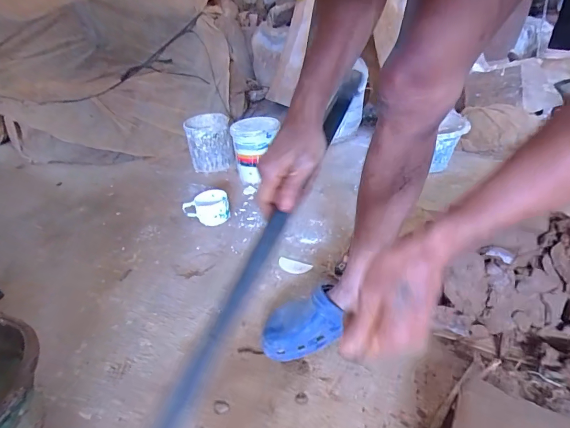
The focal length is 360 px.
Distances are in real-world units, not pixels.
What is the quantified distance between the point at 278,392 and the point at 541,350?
1.475ft

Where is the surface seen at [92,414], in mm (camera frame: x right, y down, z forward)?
(-333, 345, 632)

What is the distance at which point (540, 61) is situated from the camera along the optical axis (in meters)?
1.68

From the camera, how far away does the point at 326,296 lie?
691 mm

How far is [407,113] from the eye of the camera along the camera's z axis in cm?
50.0

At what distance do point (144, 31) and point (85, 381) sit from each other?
49.75 inches

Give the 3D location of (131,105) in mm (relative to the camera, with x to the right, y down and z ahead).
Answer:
(-622, -443, 1462)

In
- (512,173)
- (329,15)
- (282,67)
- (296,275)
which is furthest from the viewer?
(282,67)

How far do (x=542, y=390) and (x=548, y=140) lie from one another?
50.9 cm

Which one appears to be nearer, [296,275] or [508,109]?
[296,275]

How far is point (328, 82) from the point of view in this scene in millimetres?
443

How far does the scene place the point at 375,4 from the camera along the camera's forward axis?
430 mm

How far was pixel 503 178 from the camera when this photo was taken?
305mm

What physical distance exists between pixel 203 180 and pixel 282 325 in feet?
2.61

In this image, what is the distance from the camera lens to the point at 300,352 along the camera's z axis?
26.76 inches

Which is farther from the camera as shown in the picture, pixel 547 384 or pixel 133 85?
pixel 133 85

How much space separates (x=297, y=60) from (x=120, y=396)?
1.59 meters

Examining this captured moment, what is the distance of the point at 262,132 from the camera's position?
1.21m

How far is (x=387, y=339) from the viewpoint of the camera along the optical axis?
1.052 feet

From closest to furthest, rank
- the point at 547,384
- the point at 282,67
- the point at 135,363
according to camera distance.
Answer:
the point at 547,384, the point at 135,363, the point at 282,67

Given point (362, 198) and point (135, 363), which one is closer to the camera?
point (362, 198)

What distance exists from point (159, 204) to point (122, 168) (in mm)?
330

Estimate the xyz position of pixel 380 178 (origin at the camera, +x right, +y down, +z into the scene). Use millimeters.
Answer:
(151, -56, 575)
